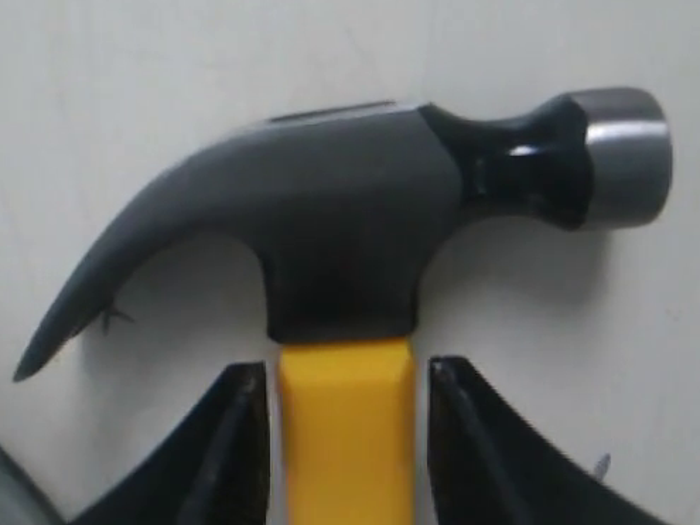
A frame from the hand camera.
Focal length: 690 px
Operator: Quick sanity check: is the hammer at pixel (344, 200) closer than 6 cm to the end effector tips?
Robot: Yes
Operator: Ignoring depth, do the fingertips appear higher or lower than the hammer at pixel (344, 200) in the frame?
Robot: Lower
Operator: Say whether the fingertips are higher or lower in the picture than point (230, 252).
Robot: Lower
